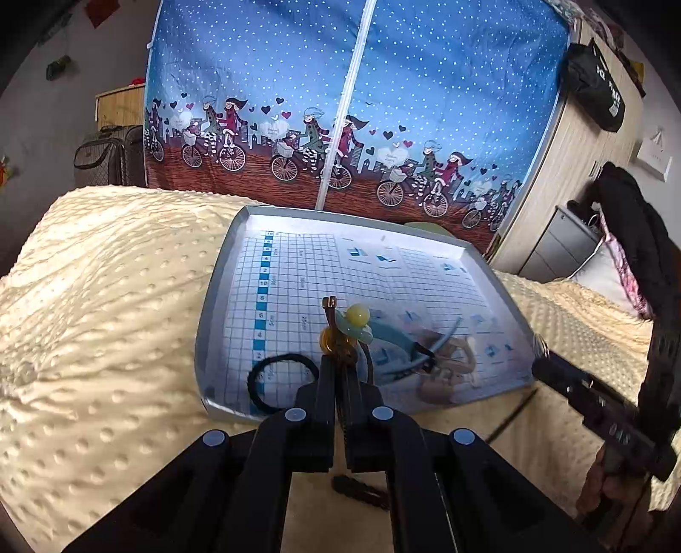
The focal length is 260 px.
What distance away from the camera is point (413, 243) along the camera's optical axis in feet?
1.198

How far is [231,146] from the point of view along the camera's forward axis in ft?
2.391

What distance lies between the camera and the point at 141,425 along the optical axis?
11.8cm

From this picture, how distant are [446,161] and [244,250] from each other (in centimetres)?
75.8

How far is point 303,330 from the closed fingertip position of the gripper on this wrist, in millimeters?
98

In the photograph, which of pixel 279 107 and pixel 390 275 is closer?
pixel 390 275

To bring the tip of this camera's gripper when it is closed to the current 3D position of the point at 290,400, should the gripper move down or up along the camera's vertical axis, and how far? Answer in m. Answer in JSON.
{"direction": "down", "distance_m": 0.040}

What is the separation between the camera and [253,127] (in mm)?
678

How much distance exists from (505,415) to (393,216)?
804mm

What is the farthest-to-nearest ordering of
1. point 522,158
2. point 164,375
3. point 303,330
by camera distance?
point 522,158
point 303,330
point 164,375

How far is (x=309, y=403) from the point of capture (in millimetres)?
83

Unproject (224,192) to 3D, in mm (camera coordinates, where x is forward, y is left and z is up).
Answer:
(850, 411, 385)

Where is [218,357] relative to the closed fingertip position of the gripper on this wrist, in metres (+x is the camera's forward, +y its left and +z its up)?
(0.052, 0.089, -0.012)

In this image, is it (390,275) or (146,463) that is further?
(390,275)

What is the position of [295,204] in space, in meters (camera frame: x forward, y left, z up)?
(0.890, 0.146, 0.329)

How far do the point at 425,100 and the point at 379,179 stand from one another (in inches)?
12.49

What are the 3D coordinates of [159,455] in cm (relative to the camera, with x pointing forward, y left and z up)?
(11.1, 10.8, -9.7)

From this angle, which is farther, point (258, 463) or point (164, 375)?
point (164, 375)

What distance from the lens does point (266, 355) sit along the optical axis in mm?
200

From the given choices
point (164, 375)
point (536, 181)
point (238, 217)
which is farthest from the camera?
point (536, 181)

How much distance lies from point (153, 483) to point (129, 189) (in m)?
0.474

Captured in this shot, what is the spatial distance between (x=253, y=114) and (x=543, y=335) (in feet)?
3.008

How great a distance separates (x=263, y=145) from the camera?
726 millimetres

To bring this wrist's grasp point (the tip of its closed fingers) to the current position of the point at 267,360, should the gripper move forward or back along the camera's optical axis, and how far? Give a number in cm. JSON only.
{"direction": "forward", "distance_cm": 6.6}

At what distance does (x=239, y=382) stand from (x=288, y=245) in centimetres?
17.7

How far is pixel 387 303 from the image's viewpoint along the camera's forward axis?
0.907 ft

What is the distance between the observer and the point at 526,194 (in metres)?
0.863
